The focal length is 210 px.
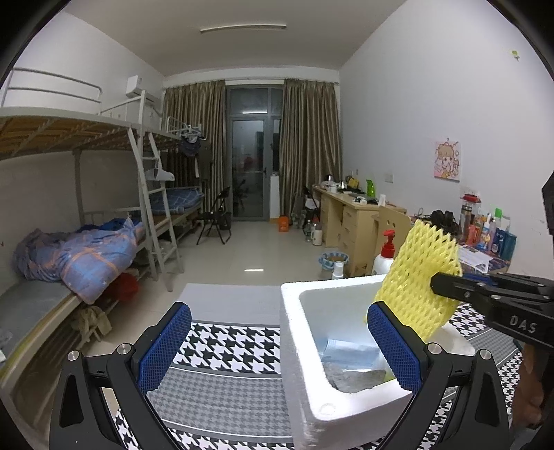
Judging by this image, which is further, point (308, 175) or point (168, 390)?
point (308, 175)

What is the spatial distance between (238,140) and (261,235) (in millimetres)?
1876

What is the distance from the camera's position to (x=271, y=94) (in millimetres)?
3306

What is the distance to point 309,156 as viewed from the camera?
3.56 metres

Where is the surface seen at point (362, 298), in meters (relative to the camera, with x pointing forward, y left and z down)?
(0.261, -0.110, 0.076)

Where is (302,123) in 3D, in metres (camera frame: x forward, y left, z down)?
(3.365, -0.424, -2.091)

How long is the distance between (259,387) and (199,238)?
2840mm

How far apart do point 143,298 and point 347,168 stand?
11.183 feet

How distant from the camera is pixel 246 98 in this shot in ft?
10.88

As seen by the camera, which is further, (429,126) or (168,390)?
(429,126)

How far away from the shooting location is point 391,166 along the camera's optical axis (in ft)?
6.65

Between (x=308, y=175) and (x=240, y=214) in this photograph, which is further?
(x=240, y=214)

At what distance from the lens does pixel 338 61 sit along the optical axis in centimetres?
269.9

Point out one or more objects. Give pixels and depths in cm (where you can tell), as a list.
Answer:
- box (294,346): 16.5 cm
- grey cloth (357,377)
- net (416,273)
- blue packet (350,350): 26.1 cm

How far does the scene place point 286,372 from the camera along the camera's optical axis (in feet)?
0.74

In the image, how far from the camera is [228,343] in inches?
13.95

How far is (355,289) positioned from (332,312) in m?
0.04

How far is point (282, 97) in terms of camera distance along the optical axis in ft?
10.91
